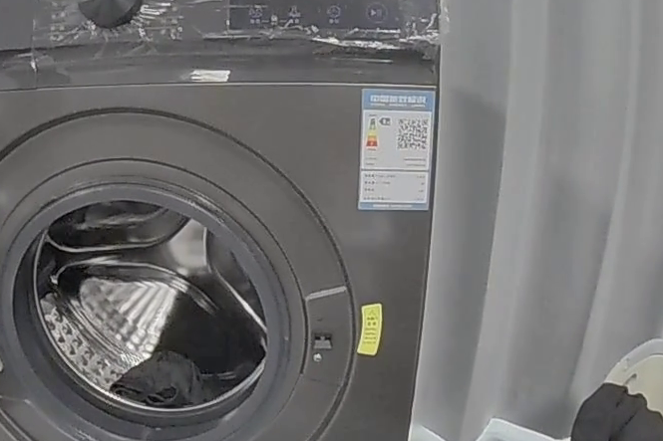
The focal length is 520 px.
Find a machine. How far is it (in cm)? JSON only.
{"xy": [135, 260], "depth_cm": 83.5}
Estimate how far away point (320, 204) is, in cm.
47.6
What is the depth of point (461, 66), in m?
0.85
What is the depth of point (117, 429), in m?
0.57
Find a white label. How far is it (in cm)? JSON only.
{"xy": [400, 116], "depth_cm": 45.3}
